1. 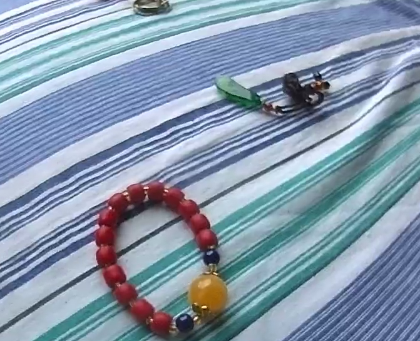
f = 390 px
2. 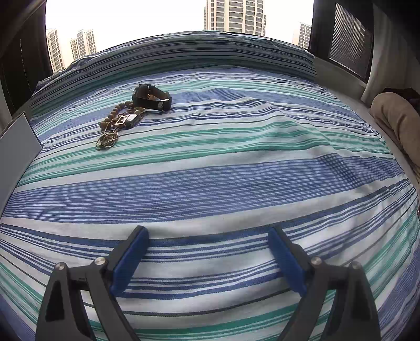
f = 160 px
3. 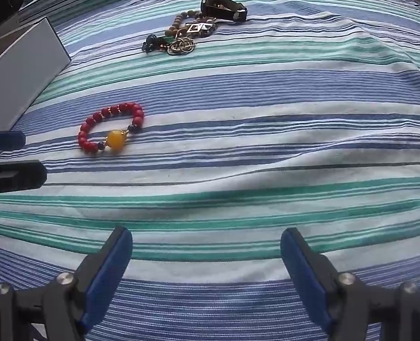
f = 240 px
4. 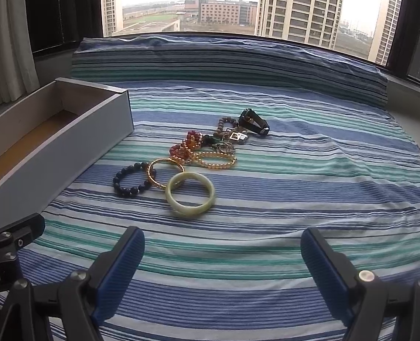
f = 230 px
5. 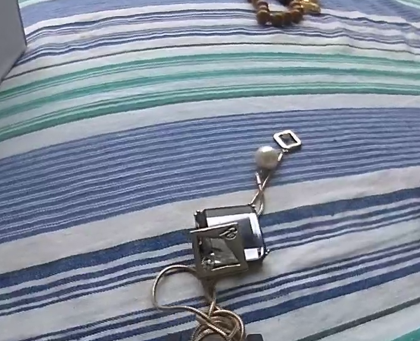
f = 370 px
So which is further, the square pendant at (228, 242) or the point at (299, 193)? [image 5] point at (299, 193)
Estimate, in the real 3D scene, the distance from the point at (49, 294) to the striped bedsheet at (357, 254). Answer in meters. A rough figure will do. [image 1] 0.16
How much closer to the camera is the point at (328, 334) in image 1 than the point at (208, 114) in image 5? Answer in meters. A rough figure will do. 0.04
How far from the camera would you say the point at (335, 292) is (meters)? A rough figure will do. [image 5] 0.14
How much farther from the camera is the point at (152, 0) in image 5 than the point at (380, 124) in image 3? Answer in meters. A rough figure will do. 0.12
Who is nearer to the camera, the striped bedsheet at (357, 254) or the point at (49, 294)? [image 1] point at (49, 294)
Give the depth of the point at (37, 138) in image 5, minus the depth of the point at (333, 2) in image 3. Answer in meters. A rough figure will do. -0.14
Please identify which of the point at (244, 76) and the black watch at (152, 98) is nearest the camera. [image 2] black watch at (152, 98)
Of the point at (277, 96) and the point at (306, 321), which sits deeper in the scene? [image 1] point at (277, 96)
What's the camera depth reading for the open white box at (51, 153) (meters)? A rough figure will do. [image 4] 0.31
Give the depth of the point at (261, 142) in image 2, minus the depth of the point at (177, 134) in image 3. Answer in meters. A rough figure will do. -0.03
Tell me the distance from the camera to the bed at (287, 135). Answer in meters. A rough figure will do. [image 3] 0.19
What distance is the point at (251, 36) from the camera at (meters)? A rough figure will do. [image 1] 0.31
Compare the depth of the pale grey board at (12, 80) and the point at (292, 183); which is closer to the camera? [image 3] point at (292, 183)
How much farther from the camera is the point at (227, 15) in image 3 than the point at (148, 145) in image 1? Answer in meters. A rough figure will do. 0.08
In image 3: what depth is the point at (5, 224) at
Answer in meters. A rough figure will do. 0.19
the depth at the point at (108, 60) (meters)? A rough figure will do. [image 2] 0.34
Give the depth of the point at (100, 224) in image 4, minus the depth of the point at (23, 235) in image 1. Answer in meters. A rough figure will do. 0.14
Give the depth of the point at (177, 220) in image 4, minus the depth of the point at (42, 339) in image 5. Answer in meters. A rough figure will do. 0.21
